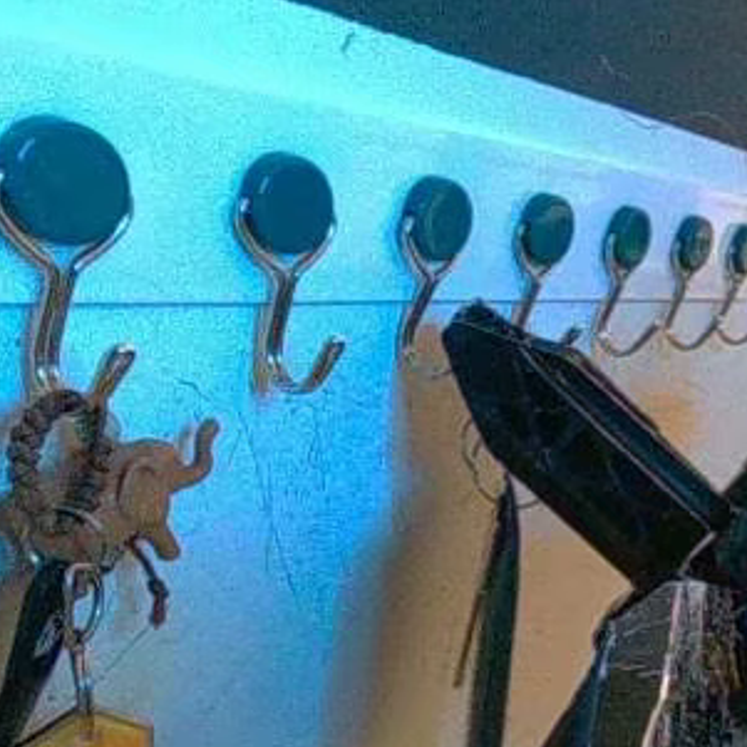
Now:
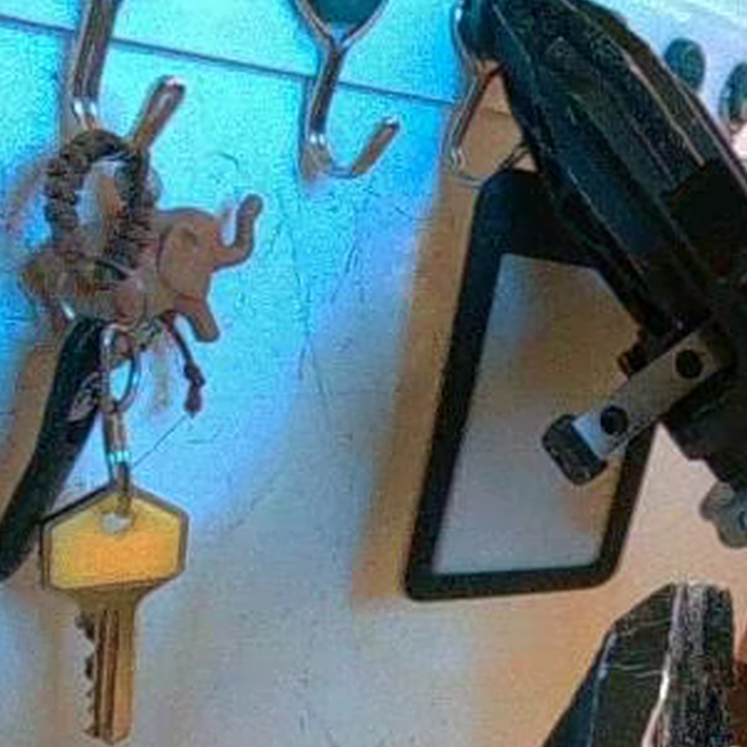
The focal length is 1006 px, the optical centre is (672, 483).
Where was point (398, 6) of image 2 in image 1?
[344, 228]
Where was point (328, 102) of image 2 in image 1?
[282, 326]
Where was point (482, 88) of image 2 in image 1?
[431, 285]
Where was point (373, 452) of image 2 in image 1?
[342, 627]
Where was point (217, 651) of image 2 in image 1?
out of view
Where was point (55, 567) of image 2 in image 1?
out of view
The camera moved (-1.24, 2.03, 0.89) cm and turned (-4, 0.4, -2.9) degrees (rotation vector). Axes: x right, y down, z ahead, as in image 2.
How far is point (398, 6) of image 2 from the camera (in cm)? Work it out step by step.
Match in image 1: (344, 228)
Lens distortion: small
With the camera's turn undone = (344, 228) rotated by (4, -0.4, 2.9) degrees = (345, 134)
Parallax in y = 134 - 6 = 128 px
Pixels from centre = 134 - 483 = -349 px
Depth = (focal length * move down - pixels from centre * move ahead) / parallax = (1006 * 2.03 - (-349) * 0.89) / 128 = (2042.18 - (-310.61)) / 128 = 2352.79 / 128 = 18.4 cm
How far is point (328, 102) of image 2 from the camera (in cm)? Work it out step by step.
Match in image 1: (282, 326)
Lens distortion: small
With the camera's turn undone = (282, 326) rotated by (4, -0.4, 2.9) degrees = (279, 232)
Parallax in y = 232 - 102 = 130 px
Pixels from centre = 232 - 483 = -251 px
Depth = (focal length * move down - pixels from centre * move ahead) / parallax = (1006 * 2.03 - (-251) * 0.89) / 130 = (2042.18 - (-223.39)) / 130 = 2265.57 / 130 = 17.4 cm
